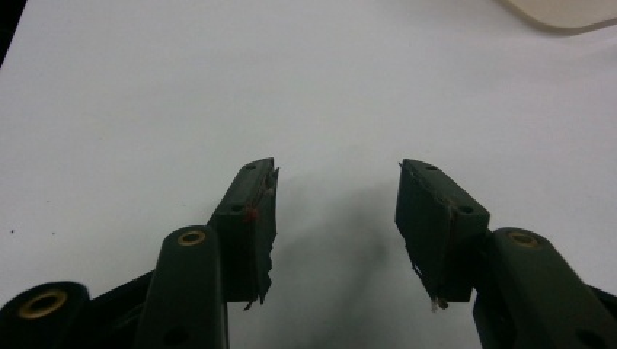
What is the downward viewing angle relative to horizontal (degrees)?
57
